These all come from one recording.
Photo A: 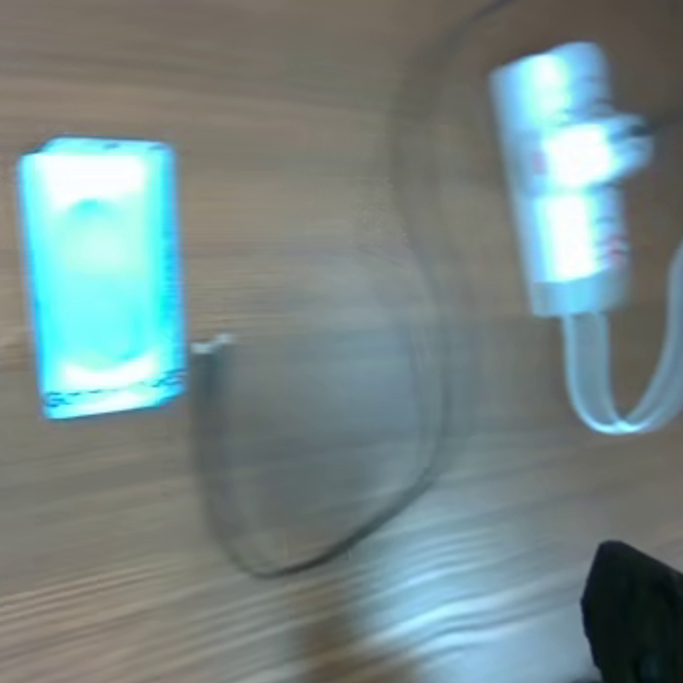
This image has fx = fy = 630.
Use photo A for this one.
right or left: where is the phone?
Left

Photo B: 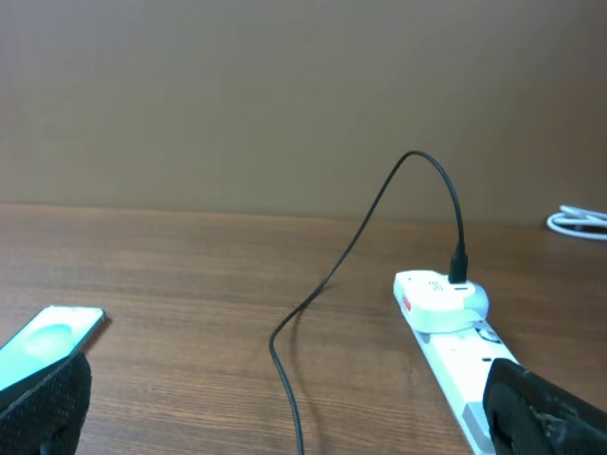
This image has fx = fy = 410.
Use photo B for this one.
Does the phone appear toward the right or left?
Left

